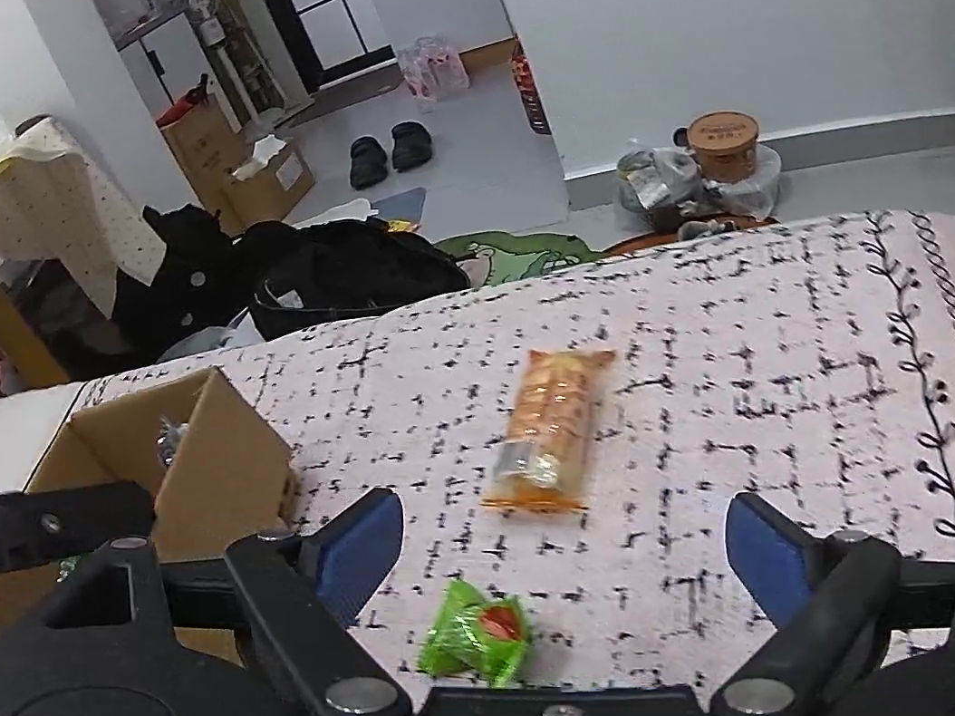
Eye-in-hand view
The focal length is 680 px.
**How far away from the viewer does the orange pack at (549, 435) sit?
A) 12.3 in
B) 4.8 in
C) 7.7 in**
A

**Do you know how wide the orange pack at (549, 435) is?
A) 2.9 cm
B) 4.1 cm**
B

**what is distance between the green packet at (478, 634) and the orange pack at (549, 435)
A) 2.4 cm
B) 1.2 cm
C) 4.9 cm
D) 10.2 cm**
D

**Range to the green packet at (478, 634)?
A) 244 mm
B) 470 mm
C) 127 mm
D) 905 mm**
A

